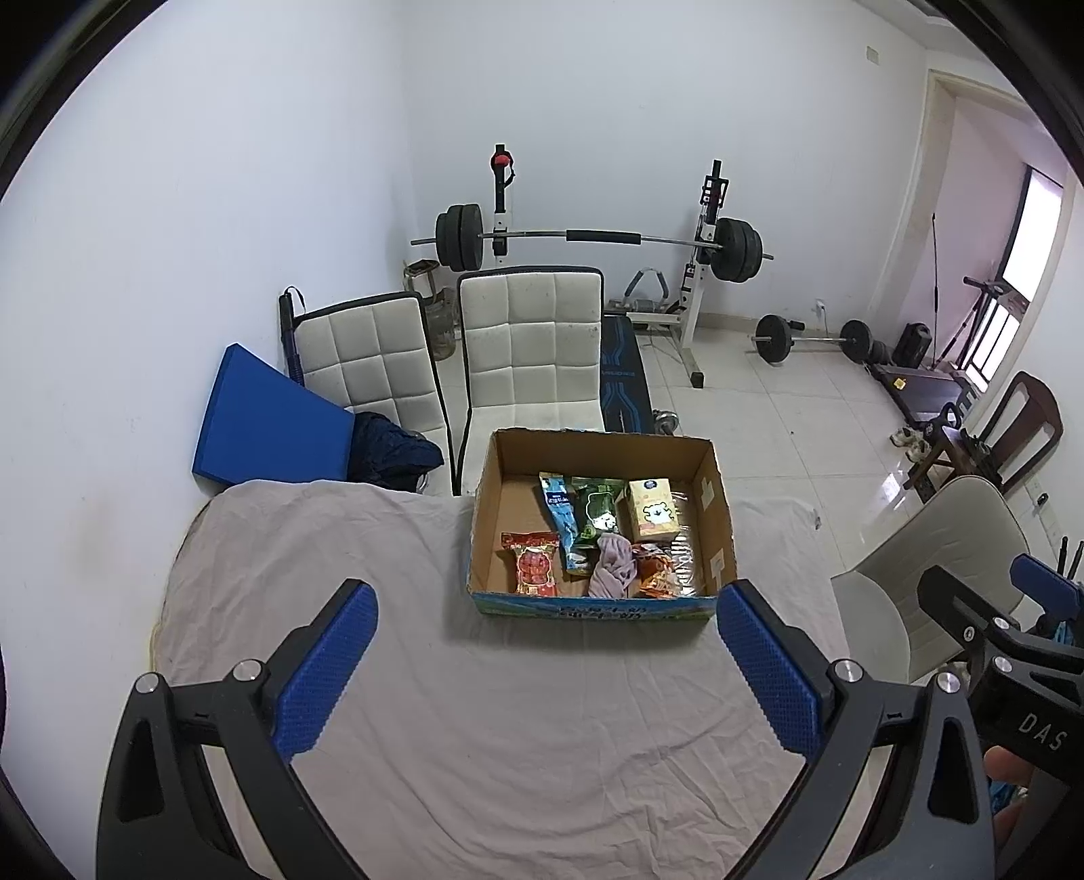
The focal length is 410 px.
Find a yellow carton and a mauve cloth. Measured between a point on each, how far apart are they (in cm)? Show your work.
Yellow carton: at (652, 518), depth ≈ 56.8 cm
Mauve cloth: at (614, 573), depth ≈ 51.8 cm
Difference in the image plane ≈ 8.8 cm
Depth difference = 56.8 - 51.8 = 5.0 cm
Distance = sqrt(difference in the image plane^2 + depth difference^2) = sqrt(8.8^2 + 5.0^2) = 10.1 cm
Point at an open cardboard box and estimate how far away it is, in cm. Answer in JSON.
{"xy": [719, 515], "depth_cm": 53.1}
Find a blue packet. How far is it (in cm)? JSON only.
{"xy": [559, 518], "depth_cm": 59.7}
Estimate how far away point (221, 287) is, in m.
0.57
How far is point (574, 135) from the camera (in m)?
1.41
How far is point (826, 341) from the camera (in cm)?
216.1
